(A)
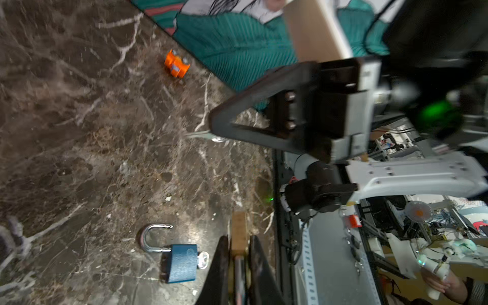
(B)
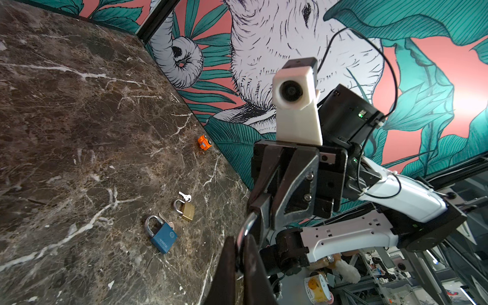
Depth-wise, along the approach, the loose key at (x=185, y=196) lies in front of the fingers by twenty-five centimetres.
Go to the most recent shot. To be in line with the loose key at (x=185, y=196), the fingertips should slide twelve centimetres to the left.
